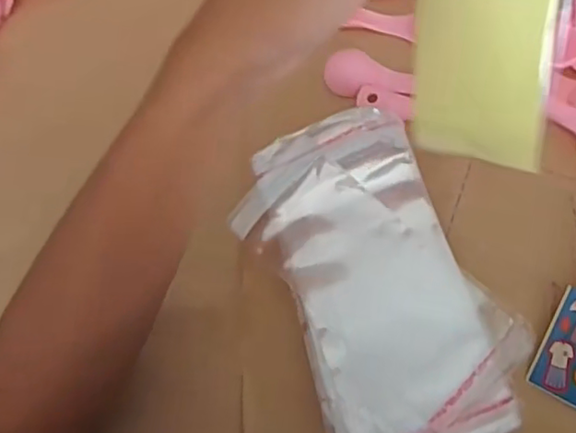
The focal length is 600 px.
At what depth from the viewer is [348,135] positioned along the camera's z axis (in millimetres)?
371

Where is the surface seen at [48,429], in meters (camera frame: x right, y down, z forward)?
(-0.118, 0.108, 0.338)

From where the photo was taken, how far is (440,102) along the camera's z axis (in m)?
0.26

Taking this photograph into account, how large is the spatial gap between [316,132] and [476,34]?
0.503 ft

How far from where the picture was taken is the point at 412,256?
1.115ft

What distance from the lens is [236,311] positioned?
0.39 m

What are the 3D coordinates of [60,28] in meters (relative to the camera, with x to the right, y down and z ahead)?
(-0.174, -0.149, 0.502)

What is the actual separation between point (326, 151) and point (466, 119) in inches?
4.91

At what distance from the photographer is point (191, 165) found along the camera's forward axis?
0.903 feet

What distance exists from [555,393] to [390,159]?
0.537 ft

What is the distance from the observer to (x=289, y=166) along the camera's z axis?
0.38 metres

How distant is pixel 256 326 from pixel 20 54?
291mm

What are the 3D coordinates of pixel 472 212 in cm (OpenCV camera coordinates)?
(11.9, -0.3, 37.1)

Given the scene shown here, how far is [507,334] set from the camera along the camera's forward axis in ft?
1.02

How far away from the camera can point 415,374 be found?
323 mm

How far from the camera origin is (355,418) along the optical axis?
1.062ft

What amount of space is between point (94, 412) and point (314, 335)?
0.13m
